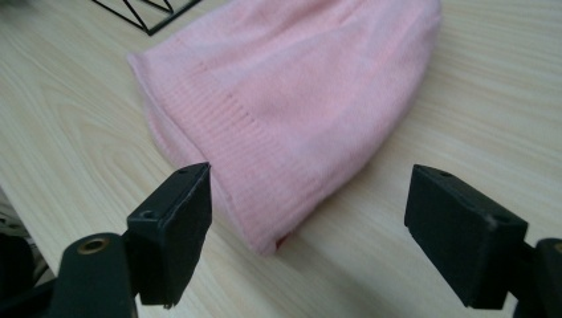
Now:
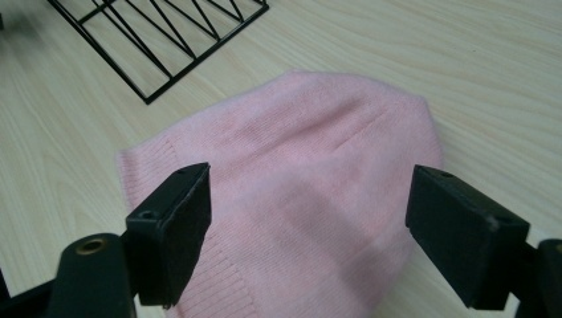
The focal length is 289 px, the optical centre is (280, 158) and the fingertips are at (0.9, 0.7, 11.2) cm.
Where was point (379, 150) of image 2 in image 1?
[380, 15]
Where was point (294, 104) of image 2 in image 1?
out of view
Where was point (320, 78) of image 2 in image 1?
out of view
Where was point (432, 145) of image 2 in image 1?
[430, 13]
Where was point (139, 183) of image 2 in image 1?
[153, 71]
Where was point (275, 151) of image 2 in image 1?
[283, 34]
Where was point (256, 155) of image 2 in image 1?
[266, 38]
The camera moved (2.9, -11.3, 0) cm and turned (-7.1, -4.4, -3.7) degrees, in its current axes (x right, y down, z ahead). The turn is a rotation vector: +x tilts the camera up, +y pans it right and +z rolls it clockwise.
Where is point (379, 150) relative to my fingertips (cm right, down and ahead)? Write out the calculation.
Same point in image 1: (380, 15)
Lens distortion: small
Corrected for the turn = (380, 15) rotated by (7.1, 4.4, 3.7) degrees = (426, -30)
Parallax in y = -30 - 150 = -180 px
Pixels from centre = -30 - 158 = -188 px
Depth = (focal length * move down - pixels from centre * move ahead) / parallax = (289 * (-11.3) - (-188) * 0) / (-180) = (-3265.7 - 0) / (-180) = -3265.7 / (-180) = 18.1 cm
Right of the camera = (x - centre x) * depth / focal length = (379 - 280) * 18.1 / 289 = 6.2 cm
Down from the camera = (y - centre y) * depth / focal length = (150 - 158) * 18.1 / 289 = -0.5 cm
From the fingertips = (right, down, depth) - fingertips = (6.2, -0.5, 18.1) - (0.9, 0.7, 11.2) = (5.3, -1.2, 6.9) cm
Is that point where the fingertips would close? no
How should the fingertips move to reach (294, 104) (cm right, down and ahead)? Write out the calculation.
Same point in image 1: out of view, so can't triangulate
Estimated depth ~ 19.2 cm
Right of the camera = (x - centre x) * depth / focal length = (294 - 280) * 19.2 / 289 = 0.9 cm
Down from the camera = (y - centre y) * depth / focal length = (104 - 158) * 19.2 / 289 = -3.6 cm
From the fingertips = (right, down, depth) - fingertips = (0.9, -3.6, 19.2) - (0.9, 0.7, 11.2) = (0.0, -4.3, 8.0) cm
Is that point where the fingertips would close? no
